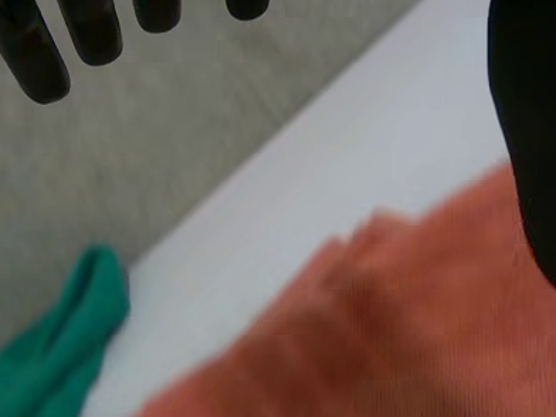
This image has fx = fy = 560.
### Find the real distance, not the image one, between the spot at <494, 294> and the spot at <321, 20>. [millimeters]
496 mm.

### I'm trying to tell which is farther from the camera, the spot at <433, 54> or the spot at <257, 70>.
The spot at <257, 70>.

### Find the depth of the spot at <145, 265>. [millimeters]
618 mm.

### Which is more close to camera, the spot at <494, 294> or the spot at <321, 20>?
The spot at <494, 294>.

